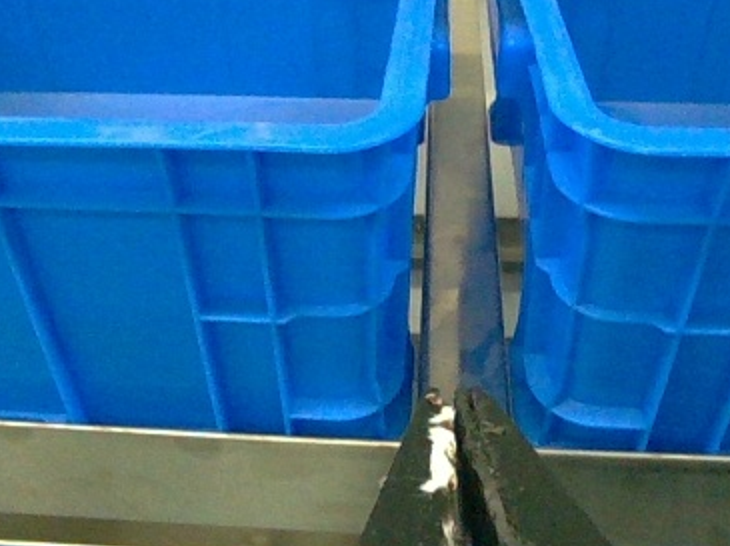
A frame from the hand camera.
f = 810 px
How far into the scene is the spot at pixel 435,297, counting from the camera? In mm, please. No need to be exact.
Around 347 millimetres.
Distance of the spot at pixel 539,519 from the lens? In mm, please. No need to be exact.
It's about 75 millimetres away.
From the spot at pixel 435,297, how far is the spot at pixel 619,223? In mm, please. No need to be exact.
Just about 106 millimetres.
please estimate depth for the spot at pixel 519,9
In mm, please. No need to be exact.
Around 336 millimetres.
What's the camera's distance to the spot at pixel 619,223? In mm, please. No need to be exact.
The depth is 259 millimetres.
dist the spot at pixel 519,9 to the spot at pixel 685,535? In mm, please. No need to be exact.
Looks like 240 millimetres.
